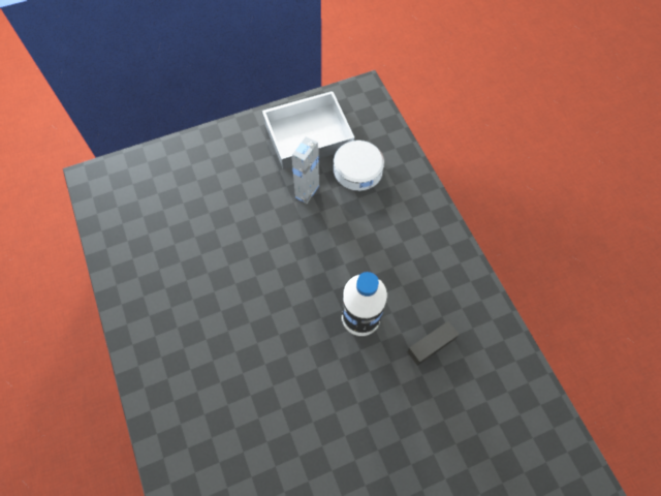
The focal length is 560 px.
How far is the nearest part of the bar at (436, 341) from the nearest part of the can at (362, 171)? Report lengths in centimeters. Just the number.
26.7
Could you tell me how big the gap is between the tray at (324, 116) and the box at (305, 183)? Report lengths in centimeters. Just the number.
3.7
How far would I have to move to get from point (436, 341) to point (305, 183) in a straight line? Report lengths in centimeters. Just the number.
31.9
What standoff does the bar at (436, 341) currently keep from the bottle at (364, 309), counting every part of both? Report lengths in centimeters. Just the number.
5.7
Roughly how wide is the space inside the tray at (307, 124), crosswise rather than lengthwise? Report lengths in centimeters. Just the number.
10.3
